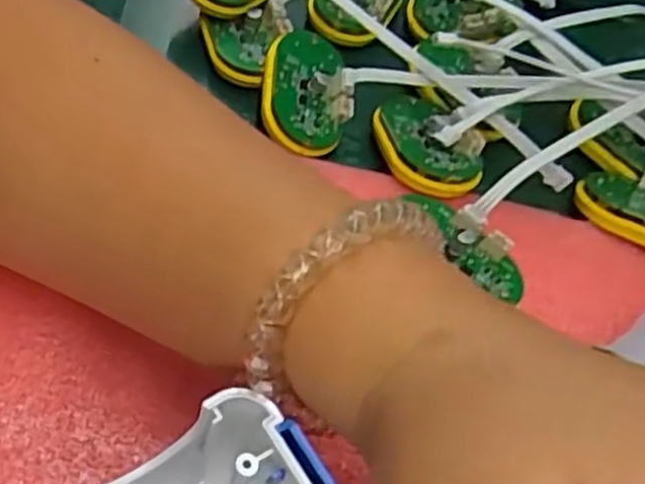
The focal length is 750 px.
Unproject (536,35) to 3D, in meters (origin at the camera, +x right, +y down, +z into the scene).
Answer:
(0.081, -0.082, 0.336)

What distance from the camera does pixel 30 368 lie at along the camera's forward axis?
0.219m

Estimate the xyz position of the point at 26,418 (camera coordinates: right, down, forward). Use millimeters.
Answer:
(-88, 53, 210)

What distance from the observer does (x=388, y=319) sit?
5.99 inches

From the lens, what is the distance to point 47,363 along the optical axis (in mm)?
221

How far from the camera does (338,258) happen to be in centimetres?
16.1

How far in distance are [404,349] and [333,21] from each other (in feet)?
0.747

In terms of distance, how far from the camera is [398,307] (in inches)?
6.08

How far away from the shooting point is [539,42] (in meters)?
0.338

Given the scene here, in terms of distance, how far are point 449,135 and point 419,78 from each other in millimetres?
28

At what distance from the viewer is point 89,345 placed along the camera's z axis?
0.229m

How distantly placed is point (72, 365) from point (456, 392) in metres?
0.133

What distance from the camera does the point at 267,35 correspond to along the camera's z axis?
326mm

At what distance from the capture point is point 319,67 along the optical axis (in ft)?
1.016

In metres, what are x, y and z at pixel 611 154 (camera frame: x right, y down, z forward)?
(0.108, -0.033, 0.332)
